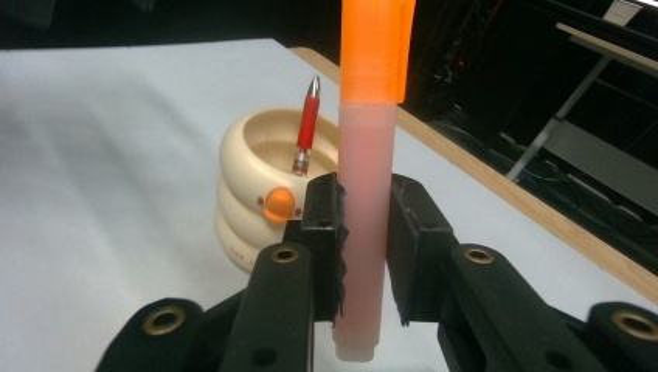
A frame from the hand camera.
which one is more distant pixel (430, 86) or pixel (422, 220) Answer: Pixel (430, 86)
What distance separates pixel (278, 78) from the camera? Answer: 51.0 centimeters
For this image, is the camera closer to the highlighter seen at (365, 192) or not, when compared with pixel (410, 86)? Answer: Yes
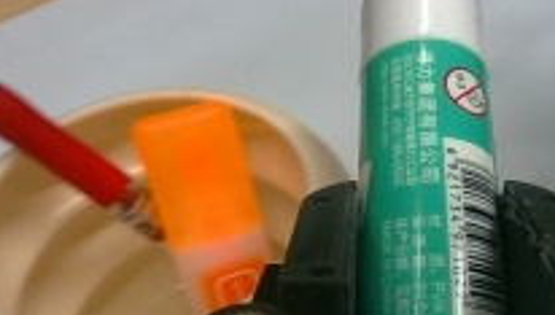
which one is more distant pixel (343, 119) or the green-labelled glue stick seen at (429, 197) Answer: Pixel (343, 119)
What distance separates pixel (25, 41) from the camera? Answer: 38.3 centimeters
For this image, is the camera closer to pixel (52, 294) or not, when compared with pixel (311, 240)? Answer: No
